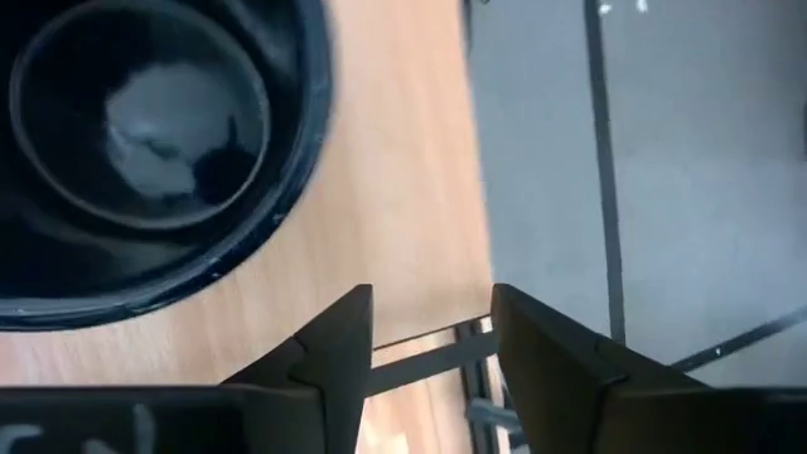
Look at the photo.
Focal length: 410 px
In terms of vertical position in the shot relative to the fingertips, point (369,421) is further down.
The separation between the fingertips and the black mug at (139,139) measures 5.0 in.
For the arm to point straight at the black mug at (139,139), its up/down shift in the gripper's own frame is 1.3 in up.
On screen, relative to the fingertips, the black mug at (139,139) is higher.
